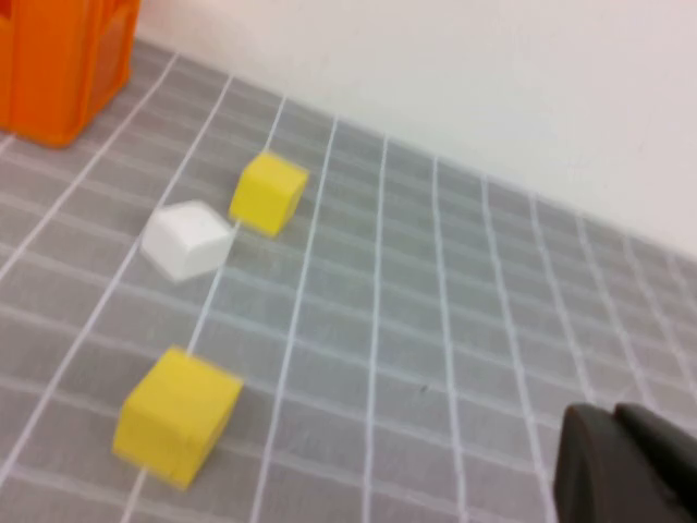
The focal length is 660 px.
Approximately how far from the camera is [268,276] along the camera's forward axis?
0.407m

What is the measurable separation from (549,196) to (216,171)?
1.112 feet

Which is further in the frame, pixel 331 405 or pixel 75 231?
pixel 75 231

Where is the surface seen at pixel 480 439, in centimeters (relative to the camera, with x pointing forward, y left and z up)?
(36.7, -7.5, -9.1)

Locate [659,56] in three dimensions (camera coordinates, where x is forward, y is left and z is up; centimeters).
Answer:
(56.3, -26.5, 18.6)

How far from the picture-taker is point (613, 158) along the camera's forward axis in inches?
24.38

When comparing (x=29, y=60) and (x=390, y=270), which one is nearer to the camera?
(x=29, y=60)

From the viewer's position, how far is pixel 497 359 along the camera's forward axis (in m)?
0.429

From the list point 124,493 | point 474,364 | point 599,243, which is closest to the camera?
point 124,493

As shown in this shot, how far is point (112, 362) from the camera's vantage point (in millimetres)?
315

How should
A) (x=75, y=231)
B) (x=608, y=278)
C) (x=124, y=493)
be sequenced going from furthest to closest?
1. (x=608, y=278)
2. (x=75, y=231)
3. (x=124, y=493)

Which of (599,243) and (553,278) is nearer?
(553,278)

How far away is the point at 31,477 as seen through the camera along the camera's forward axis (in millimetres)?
260

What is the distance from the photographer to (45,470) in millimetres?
264

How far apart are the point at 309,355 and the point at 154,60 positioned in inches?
13.26

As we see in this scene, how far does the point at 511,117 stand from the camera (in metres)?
0.605

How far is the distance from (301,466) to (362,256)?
0.185 m

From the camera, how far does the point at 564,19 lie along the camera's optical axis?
55.3 centimetres

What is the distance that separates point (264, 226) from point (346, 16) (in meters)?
0.234

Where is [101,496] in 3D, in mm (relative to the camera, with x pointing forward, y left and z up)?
(264, 97, -87)

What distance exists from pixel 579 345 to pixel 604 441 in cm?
40.2

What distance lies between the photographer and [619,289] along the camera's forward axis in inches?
22.35

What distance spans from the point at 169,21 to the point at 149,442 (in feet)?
1.414
